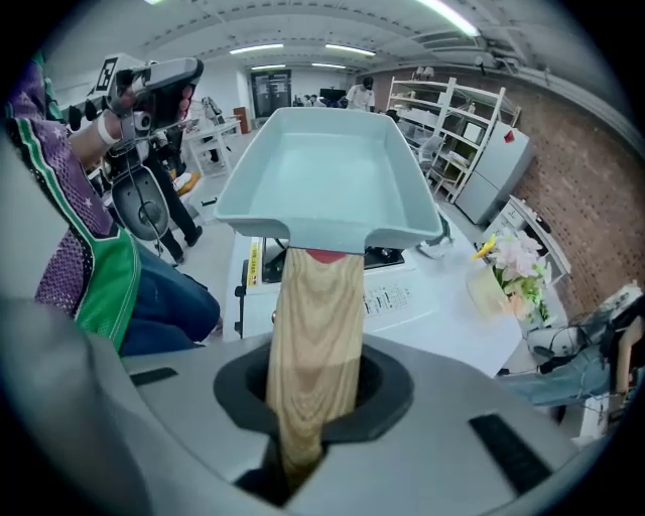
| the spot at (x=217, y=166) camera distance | 2.54 metres |
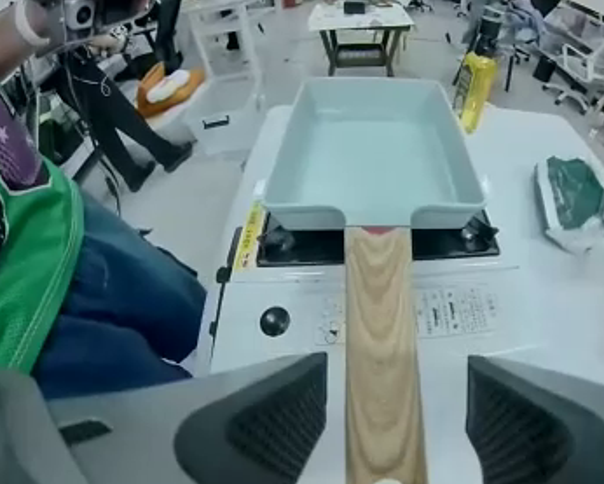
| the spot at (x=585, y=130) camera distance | 1.37 metres |
